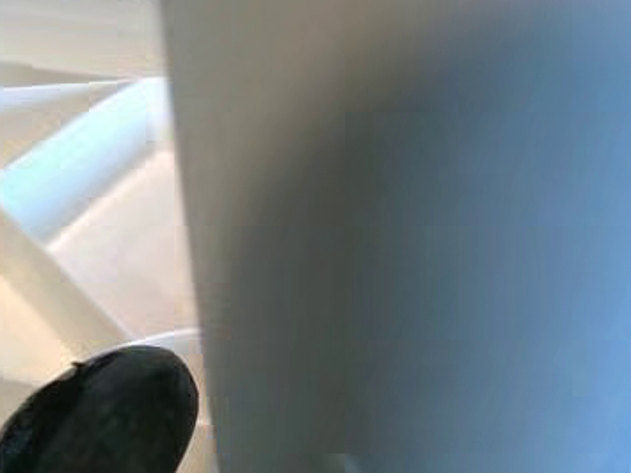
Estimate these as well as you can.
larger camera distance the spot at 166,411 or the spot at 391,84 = spot at 166,411
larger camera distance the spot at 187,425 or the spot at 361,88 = spot at 187,425
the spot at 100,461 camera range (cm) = 7
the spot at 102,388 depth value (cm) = 8
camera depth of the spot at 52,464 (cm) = 6
